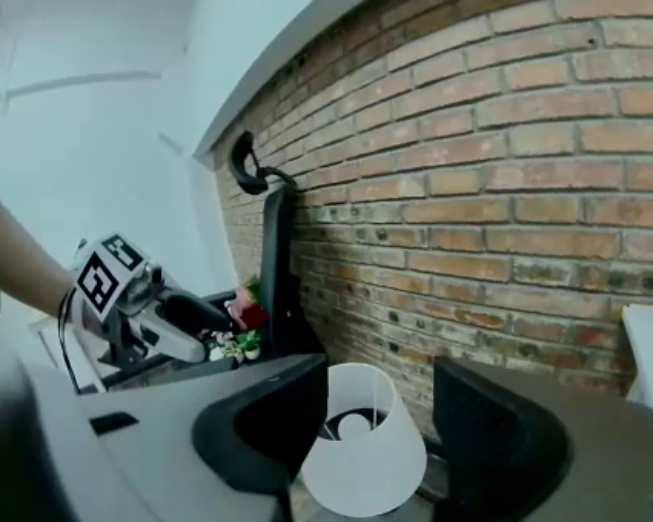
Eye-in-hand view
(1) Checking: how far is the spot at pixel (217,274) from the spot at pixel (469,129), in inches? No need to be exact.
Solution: They're about 75 in apart.
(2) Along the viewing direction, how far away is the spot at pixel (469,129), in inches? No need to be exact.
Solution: About 13 in.
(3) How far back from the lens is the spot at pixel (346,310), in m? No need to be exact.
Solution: I'd say 0.81 m.
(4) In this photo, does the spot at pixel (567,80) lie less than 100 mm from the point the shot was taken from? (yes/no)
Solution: No.
